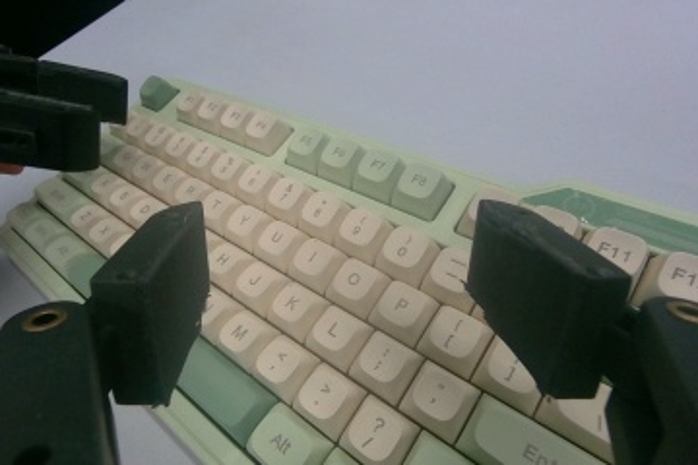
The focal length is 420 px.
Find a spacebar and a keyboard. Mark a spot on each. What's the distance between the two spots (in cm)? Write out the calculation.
Spacebar: pixel (229, 394), depth: about 13.9 cm
Keyboard: pixel (351, 369), depth: about 13.4 cm
Offset in the image plane: about 4.1 cm
Depth offset = 13.9 - 13.4 = 0.5 cm
Distance = sqrt(offset in the image plane^2 + depth offset^2) = sqrt(4.1^2 + 0.5^2) = 4.1 cm
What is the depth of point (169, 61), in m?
0.351
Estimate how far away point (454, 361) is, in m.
0.126
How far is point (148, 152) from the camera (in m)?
0.229
